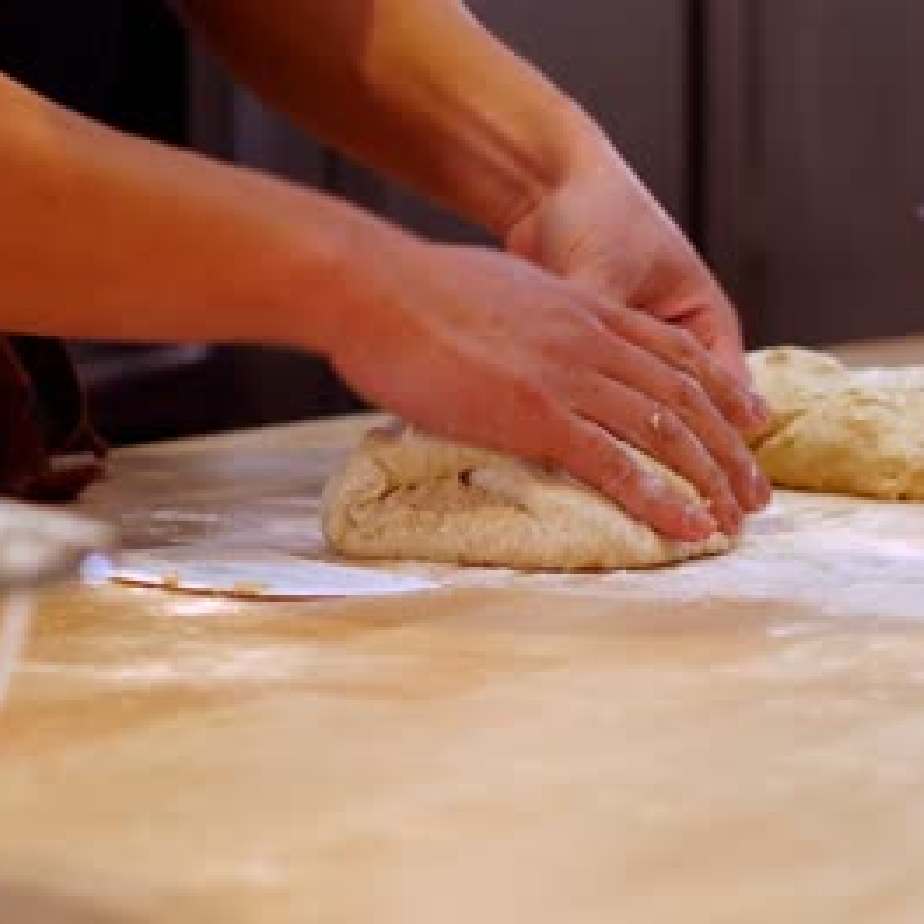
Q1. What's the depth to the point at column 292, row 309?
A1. Its depth is about 163.4 centimetres.

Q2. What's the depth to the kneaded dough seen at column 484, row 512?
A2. Its depth is about 172.2 centimetres.

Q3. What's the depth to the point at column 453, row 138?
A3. Its depth is about 202.0 centimetres.

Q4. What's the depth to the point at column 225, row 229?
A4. Its depth is about 161.2 centimetres.

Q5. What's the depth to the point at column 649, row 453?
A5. Its depth is about 174.2 centimetres.

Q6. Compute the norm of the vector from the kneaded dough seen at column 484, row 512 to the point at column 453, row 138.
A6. ~34.5 centimetres

